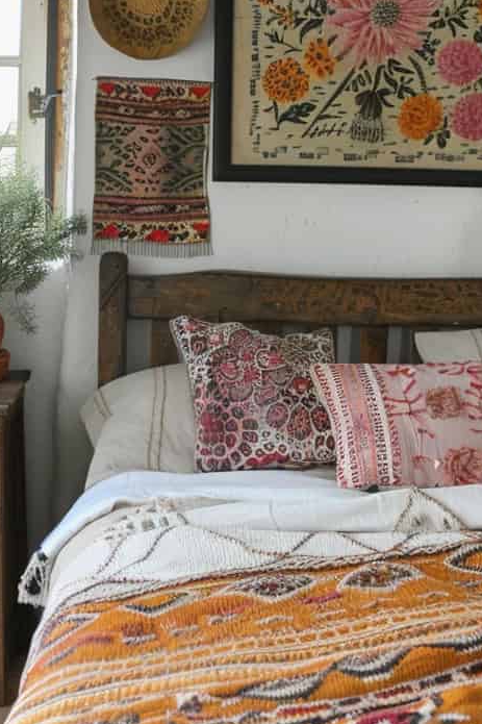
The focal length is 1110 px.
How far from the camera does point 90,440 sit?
2.97 metres

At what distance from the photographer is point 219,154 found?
2970 millimetres

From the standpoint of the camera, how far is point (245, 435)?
8.32 ft

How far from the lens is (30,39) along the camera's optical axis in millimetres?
3283

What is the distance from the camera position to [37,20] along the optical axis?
10.8ft

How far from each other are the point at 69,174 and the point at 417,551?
166cm

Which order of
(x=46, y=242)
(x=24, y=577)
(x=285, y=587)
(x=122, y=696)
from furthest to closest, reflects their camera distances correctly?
(x=46, y=242), (x=24, y=577), (x=285, y=587), (x=122, y=696)

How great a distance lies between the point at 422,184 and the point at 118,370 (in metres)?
0.96

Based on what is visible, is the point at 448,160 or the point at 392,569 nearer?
the point at 392,569

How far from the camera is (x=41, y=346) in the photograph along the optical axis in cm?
310

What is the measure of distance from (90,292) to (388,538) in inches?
50.2

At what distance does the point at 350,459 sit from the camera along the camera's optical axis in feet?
7.85

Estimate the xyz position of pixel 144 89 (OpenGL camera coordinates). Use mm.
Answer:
(-261, 735, -2956)

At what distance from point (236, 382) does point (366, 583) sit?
0.87 meters

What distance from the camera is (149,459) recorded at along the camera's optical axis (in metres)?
2.57

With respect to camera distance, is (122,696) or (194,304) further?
(194,304)

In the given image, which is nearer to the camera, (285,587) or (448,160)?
(285,587)

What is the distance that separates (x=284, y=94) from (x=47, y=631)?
5.66 feet

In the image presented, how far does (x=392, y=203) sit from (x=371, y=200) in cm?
6

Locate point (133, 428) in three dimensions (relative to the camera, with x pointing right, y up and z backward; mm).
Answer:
(-255, -158, -2630)

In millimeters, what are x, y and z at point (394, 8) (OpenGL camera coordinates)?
(407, 940, -2944)

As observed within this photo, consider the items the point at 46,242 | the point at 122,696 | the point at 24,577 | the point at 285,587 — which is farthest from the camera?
the point at 46,242

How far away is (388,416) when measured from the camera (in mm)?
2432
